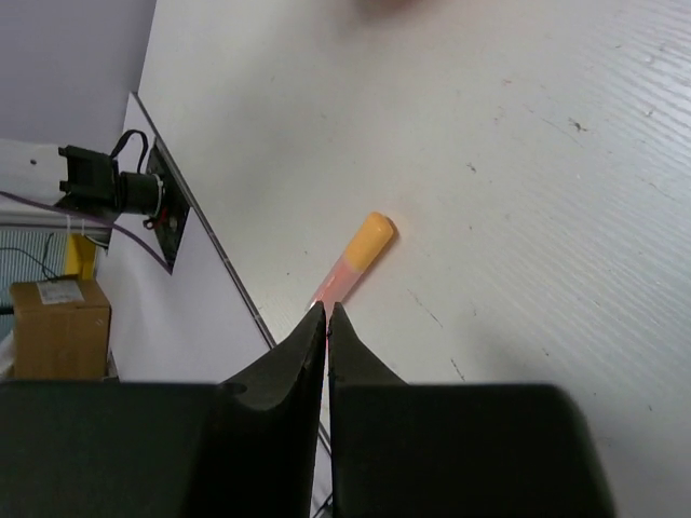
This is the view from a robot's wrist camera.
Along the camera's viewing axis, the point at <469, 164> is 10 inches out.
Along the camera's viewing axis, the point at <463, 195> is 10 inches out.
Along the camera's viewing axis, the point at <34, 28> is 27 inches out.
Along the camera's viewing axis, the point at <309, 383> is 3 inches out.
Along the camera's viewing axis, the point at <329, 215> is 14 inches out.
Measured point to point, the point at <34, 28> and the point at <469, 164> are 31 inches apart.
